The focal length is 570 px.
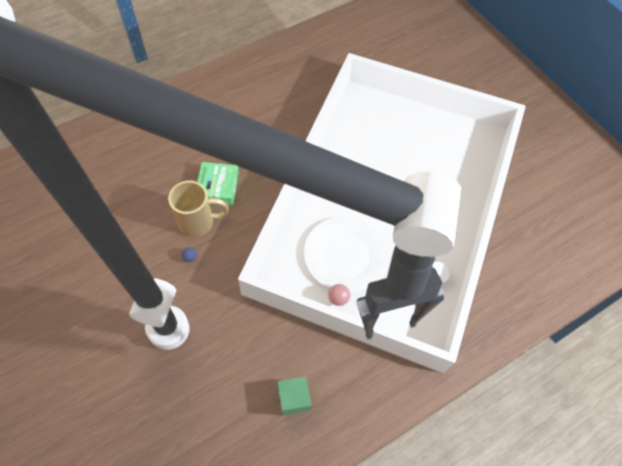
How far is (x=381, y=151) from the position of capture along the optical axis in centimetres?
125.1

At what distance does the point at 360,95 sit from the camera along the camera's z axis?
132.5 cm

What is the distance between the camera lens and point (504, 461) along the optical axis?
169.9 cm

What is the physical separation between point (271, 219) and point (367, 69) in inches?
17.90

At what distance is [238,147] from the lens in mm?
474

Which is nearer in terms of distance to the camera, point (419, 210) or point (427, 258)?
point (419, 210)

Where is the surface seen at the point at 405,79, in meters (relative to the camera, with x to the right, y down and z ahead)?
(0.211, -0.344, 1.275)

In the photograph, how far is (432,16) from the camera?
1462 mm

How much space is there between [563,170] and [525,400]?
0.86 m

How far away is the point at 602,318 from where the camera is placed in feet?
6.31

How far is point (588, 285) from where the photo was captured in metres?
1.12

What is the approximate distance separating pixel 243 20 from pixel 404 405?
2023 mm

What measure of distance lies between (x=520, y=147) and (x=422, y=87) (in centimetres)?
25.4

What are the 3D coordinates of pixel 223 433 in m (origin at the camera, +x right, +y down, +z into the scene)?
(-0.151, 0.343, 0.965)

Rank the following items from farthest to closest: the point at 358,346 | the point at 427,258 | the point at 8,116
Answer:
1. the point at 358,346
2. the point at 427,258
3. the point at 8,116

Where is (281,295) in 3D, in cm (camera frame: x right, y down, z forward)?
(-5.3, 11.1, 100.7)

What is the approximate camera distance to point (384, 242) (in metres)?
1.13

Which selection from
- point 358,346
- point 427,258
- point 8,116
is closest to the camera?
point 8,116

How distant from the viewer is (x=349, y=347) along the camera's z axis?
1045 mm

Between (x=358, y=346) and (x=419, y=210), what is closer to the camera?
(x=419, y=210)

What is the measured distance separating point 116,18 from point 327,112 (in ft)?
5.65

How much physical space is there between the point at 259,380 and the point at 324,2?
6.778ft
